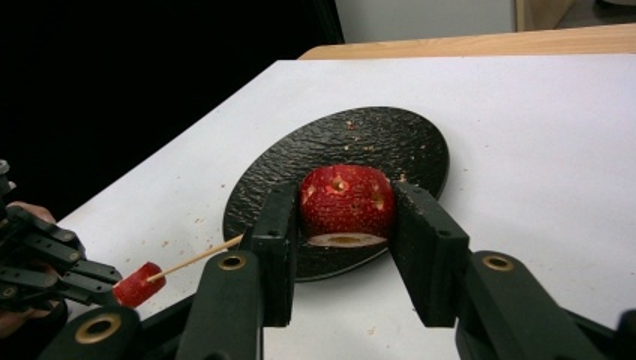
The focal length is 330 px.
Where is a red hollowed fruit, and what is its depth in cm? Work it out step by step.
Location: (347, 198)
Endpoints: (300, 206), (395, 206)
Apparent span = 395 - 300 = 95 px
Real span ≈ 2.6 cm
Distance = focal length · real span / apparent span = 330 · 2.6 / 95 = 9.0 cm
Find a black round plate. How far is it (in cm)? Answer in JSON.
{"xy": [383, 138], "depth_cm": 31.1}
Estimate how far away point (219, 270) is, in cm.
6.2
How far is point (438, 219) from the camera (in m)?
0.075
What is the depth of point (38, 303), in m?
0.243
